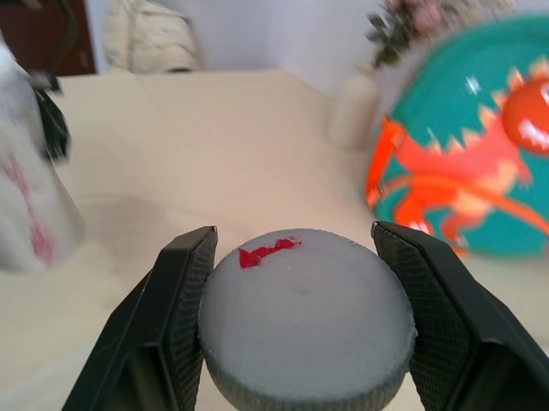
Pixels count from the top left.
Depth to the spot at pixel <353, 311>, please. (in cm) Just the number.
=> 7.2
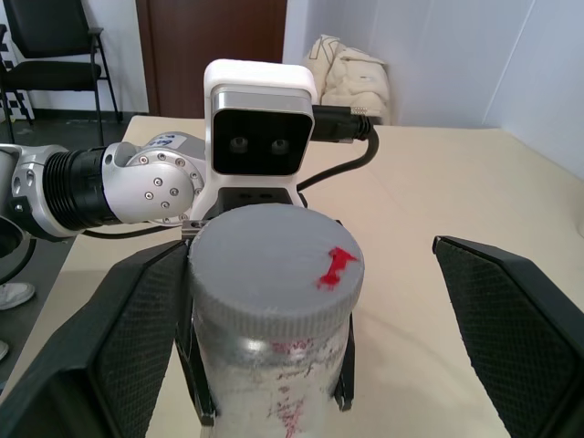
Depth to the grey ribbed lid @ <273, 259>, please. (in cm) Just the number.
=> 9.1
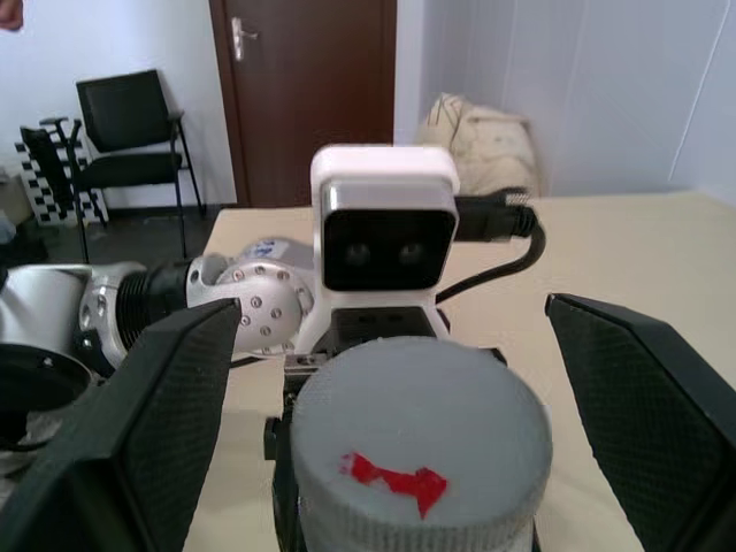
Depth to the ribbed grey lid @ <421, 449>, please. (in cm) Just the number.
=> 7.2
